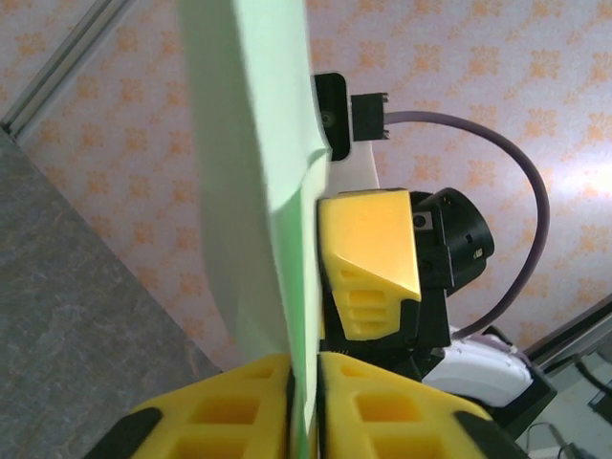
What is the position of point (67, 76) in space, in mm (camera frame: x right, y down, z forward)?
(-462, -303, 736)

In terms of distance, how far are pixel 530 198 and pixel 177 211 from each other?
0.666m

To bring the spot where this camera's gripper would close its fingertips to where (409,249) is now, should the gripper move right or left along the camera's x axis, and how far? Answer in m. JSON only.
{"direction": "right", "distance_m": 0.030}

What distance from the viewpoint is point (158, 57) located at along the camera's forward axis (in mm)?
722

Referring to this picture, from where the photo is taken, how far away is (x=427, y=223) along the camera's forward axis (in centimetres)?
17.6

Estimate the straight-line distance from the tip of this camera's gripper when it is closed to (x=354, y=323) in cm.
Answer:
3.7

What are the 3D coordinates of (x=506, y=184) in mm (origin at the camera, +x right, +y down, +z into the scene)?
(368, -83, 671)

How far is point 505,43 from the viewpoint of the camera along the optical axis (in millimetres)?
643

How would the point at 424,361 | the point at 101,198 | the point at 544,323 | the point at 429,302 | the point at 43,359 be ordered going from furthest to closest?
the point at 101,198, the point at 544,323, the point at 43,359, the point at 424,361, the point at 429,302

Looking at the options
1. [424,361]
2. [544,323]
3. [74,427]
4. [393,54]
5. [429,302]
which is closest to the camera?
[429,302]

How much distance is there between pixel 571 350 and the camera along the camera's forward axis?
2.376 ft

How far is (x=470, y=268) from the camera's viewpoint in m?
0.254

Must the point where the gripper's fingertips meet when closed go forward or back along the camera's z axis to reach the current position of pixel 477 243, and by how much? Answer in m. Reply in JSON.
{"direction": "forward", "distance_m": 0.145}

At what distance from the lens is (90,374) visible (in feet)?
1.591

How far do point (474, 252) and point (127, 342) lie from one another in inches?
20.68

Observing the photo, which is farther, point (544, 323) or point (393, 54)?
point (544, 323)

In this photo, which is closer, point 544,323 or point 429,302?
point 429,302

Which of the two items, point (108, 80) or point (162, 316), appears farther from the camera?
point (108, 80)

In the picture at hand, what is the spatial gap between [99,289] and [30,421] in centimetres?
24.3

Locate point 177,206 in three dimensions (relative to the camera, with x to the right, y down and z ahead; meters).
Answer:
(-0.248, -0.049, 0.752)

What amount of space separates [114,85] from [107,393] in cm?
57.4

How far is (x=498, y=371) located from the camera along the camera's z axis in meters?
0.363

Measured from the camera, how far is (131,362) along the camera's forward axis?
0.551 metres

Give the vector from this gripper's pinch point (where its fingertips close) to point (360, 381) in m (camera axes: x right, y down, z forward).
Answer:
(0.010, -0.005, -0.020)

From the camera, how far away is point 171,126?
73.5 cm

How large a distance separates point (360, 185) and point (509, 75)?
0.622 metres

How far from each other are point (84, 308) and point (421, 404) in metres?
0.602
